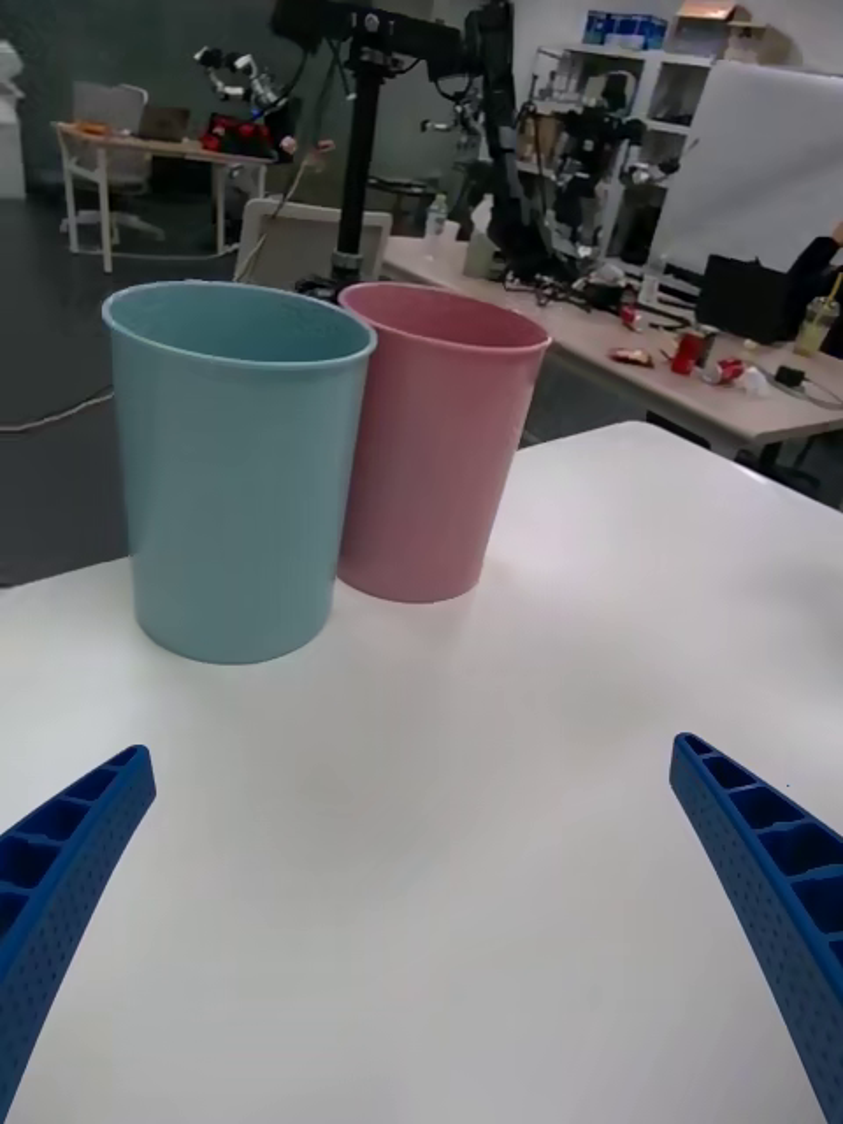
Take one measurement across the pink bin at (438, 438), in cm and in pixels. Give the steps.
True size ≈ 26.4 cm
Endpoints: (367, 592), (452, 293)
Apparent size = sqrt((452 - 367)^2 + (592 - 293)^2) = 311 px
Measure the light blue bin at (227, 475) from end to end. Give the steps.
True size ≈ 26.7 cm
Endpoints: (234, 283), (275, 659)
Apparent size = sqrt((275 - 234)^2 + (659 - 283)^2) = 378 px
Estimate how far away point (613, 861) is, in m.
0.40
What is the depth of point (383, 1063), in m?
0.30
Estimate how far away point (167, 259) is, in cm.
478.8
